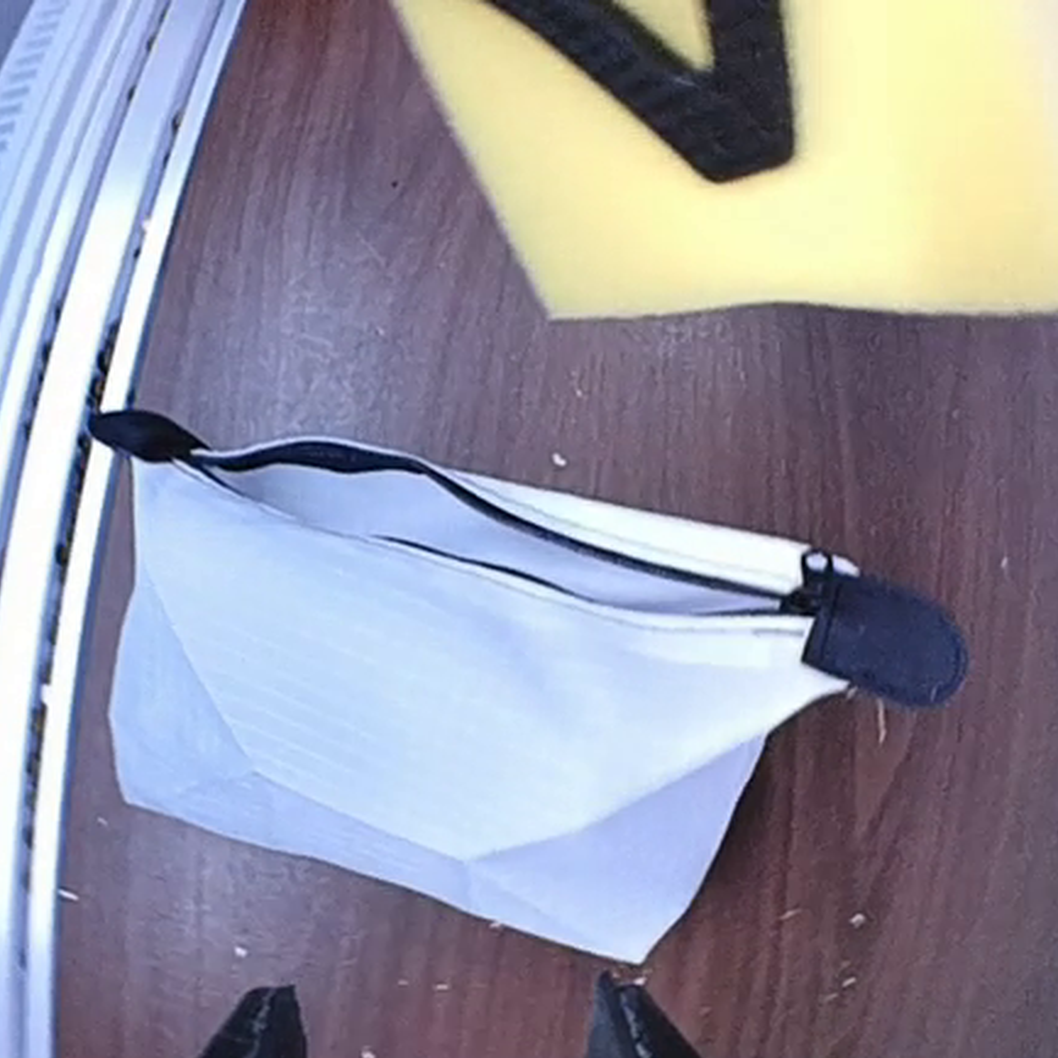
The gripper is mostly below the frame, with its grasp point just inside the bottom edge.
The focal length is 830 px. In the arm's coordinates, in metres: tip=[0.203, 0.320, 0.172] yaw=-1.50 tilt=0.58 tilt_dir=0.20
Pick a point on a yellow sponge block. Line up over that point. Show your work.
Yellow sponge block: at (946, 184)
Where the gripper would land: (479, 880)
Offset right in the image ≈ 0.058 m
Offset up in the image ≈ 0.090 m
Image right, in the arm's axes = (cos(yaw), sin(yaw)) = (cos(-1.50), sin(-1.50)) = (0.071, -0.997)
Image up, in the arm's axes = (-sin(yaw), cos(yaw)) = (0.997, 0.071)
Move = offset right × image right + offset up × image up = 0.058 × (0.071, -0.997) + 0.090 × (0.997, 0.071) = (0.094, -0.051) m
Goal = tip + move = (0.203, 0.320) + (0.094, -0.051) = (0.297, 0.269) m
Distance to move = √(0.094² + (-0.051)²) = 0.107 m
Lined up to begin with (within 0.02 m)? 0.107 ≥ 0.02, so no
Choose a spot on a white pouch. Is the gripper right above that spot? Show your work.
White pouch: at (497, 697)
Where the gripper would land: (479, 880)
Offset right in the image ≈ 0.005 m
Offset up in the image ≈ 0.043 m
Image right, in the arm's axes = (cos(yaw), sin(yaw)) = (cos(-1.50), sin(-1.50)) = (0.071, -0.997)
Image up, in the arm's axes = (-sin(yaw), cos(yaw)) = (0.997, 0.071)
Move = offset right × image right + offset up × image up = 0.005 × (0.071, -0.997) + 0.043 × (0.997, 0.071) = (0.043, -0.002) m
Goal = tip + move = (0.203, 0.320) + (0.043, -0.002) = (0.246, 0.318) m
Distance to move = √(0.043² + (-0.002)²) = 0.043 m
Lined up (within 0.02 m)? 0.043 ≥ 0.02, so no
